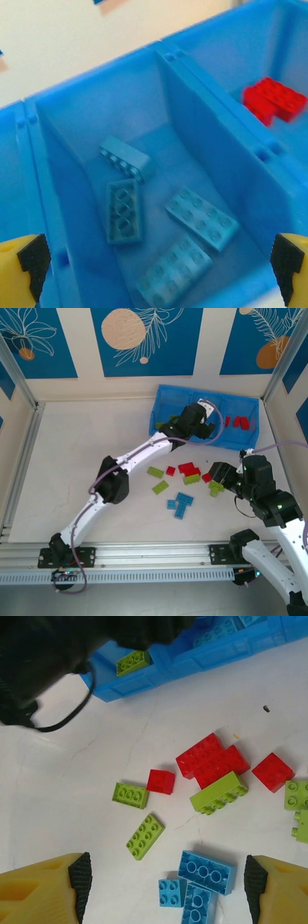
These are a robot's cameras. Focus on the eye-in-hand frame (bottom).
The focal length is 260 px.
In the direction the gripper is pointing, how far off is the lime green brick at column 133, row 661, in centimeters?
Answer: 42.3 centimeters.
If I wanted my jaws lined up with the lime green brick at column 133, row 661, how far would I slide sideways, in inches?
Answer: Left 2.4 inches.
